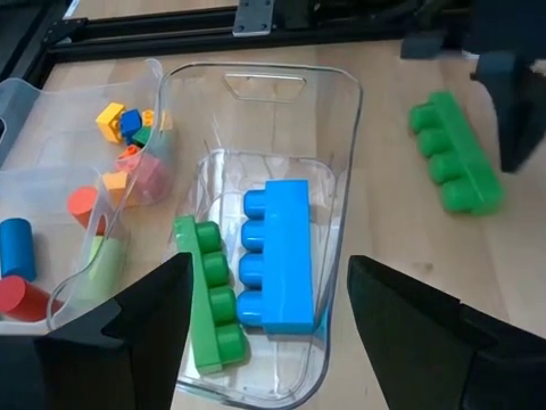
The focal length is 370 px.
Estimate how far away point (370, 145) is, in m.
0.383
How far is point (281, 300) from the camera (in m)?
0.276
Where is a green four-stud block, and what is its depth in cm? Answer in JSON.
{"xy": [458, 165], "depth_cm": 32.3}
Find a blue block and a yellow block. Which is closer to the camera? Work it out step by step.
Blue block: at (274, 269), depth ~ 29.0 cm
Yellow block: at (107, 120), depth ~ 41.4 cm
Comparison: 29.0 < 41.4
Closer: blue block
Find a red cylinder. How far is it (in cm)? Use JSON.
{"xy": [18, 301], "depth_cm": 28.2}
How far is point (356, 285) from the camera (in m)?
0.099
